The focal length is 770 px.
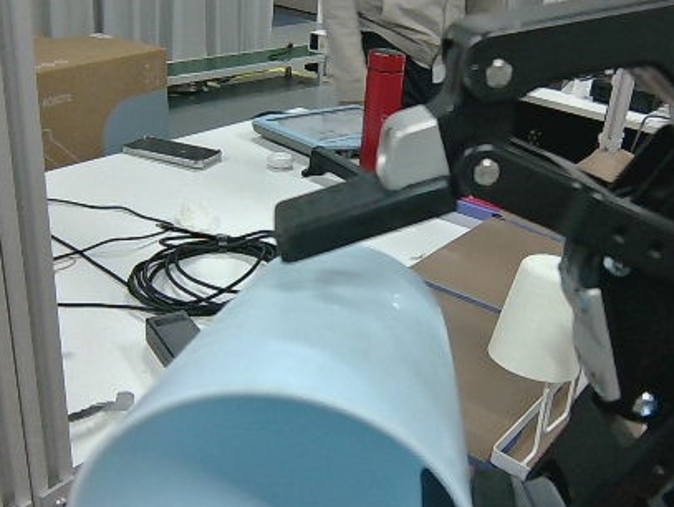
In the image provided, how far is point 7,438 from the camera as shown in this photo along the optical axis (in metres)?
0.486

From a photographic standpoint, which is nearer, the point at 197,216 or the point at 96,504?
the point at 96,504

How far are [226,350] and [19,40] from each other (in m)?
0.317

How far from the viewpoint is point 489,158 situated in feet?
0.498

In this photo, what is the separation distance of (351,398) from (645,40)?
89mm

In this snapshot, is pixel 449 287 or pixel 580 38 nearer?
pixel 580 38

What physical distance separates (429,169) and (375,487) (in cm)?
8.1

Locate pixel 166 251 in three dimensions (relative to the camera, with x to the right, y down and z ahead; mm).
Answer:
(-223, -4, 1041)

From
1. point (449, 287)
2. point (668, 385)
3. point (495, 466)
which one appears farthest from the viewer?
point (449, 287)

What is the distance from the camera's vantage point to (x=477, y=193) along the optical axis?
154 millimetres

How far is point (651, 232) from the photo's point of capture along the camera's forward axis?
154 mm

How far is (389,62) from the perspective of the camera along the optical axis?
1269 mm

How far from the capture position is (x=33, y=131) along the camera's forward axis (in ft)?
1.410

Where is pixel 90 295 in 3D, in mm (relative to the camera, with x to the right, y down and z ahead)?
(-293, 50, 954)

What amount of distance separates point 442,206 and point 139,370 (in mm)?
717

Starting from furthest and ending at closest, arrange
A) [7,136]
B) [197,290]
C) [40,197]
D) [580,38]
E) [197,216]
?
[197,216] > [197,290] > [40,197] > [7,136] > [580,38]

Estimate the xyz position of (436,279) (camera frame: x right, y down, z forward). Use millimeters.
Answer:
(117, 30, 898)

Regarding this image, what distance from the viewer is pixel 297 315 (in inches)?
6.37

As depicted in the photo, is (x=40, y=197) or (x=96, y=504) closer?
(x=96, y=504)

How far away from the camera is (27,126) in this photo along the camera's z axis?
16.78 inches

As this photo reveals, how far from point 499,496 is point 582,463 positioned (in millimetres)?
56

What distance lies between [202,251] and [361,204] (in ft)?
3.040

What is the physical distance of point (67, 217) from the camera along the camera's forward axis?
1146mm
